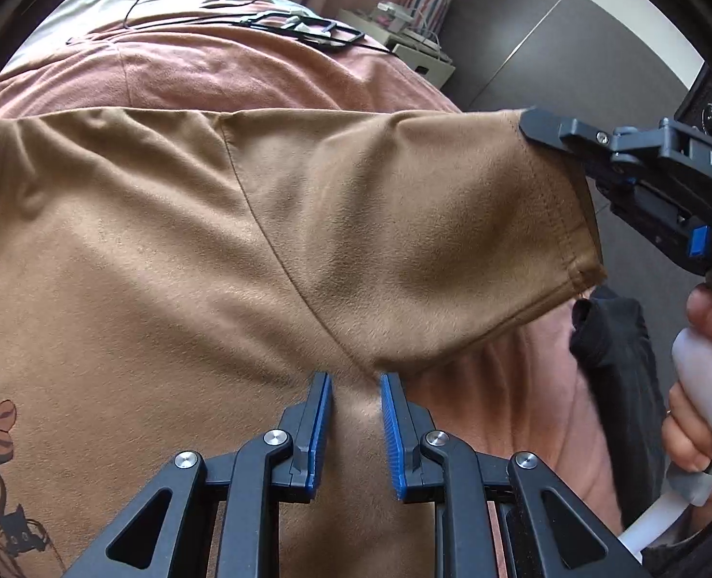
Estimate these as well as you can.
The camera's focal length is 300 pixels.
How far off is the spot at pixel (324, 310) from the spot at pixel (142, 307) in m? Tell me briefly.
0.080 metres or so.
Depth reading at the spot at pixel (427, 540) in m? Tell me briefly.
Close to 0.095 metres.
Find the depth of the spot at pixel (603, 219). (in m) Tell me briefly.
0.842 metres or so.
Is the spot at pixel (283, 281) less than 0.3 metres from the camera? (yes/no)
Yes.
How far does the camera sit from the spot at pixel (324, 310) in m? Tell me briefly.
Around 0.127 metres.
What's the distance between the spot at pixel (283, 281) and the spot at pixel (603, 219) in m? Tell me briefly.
They're about 1.252 metres apart.
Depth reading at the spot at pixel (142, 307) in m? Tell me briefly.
The depth is 0.101 metres.
